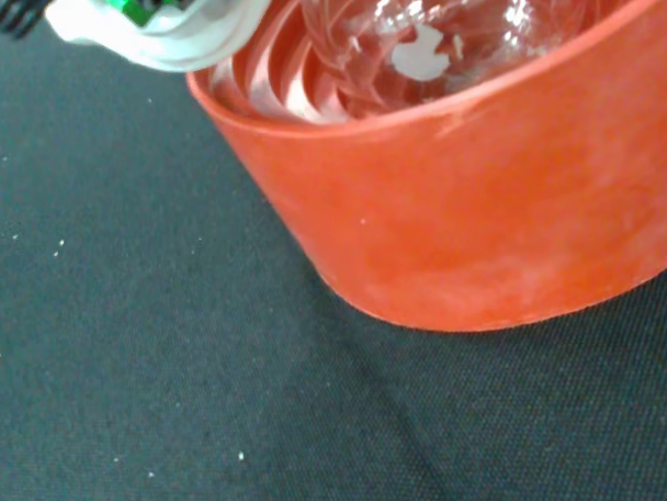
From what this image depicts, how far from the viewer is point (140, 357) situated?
0.15m

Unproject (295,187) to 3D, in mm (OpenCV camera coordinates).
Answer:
(-6, -10, 108)

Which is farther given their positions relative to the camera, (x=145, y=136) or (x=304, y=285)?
(x=145, y=136)

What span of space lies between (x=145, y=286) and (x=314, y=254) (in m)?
0.06

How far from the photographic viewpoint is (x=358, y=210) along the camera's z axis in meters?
0.10

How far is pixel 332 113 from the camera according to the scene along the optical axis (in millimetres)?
126

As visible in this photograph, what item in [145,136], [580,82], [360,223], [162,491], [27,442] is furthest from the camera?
[145,136]

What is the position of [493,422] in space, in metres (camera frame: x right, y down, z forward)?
(0.026, 0.028, 0.110)

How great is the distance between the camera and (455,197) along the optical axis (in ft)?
0.31

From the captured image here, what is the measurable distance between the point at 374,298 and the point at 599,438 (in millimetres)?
45

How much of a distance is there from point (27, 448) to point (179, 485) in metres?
0.04

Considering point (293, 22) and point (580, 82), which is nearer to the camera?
point (580, 82)

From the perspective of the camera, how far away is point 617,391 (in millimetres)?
105

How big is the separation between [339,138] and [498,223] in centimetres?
2.7

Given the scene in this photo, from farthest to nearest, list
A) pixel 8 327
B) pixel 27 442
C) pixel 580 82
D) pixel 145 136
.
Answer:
pixel 145 136 → pixel 8 327 → pixel 27 442 → pixel 580 82

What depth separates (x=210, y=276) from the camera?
6.34 inches

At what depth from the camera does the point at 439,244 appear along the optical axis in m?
0.10

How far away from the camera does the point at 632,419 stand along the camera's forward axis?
0.10 meters

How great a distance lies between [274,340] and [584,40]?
8.5cm

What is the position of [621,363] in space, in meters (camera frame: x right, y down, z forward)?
(0.046, 0.018, 0.108)

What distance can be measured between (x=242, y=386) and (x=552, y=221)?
70mm

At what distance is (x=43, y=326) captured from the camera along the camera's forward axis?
0.17 meters

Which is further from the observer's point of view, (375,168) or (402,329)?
(402,329)
